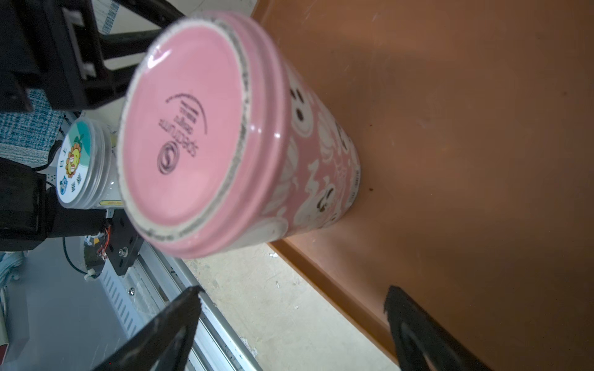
Prompt: How far is it from the surface at (x=165, y=262) over to the surface at (x=60, y=233)?
Response: Around 0.137 meters

Prompt: please estimate depth for the surface at (x=538, y=317)
Response: Around 0.107 meters

Prompt: Does the surface at (x=58, y=232) sit beyond the 0.17 meters mark from the camera?
Response: Yes

Prompt: What's the straight distance from the surface at (x=538, y=317) over to the surface at (x=61, y=310)?
Response: Around 0.593 meters

Prompt: Is the surface at (x=71, y=294) in excess of 0.79 meters from the lens?
Response: No

Prompt: Is the surface at (x=61, y=310) in front of the surface at (x=165, y=262), as seen from the camera?
Response: No

Prompt: Let me know the depth of the surface at (x=60, y=233).
Response: Around 0.259 meters

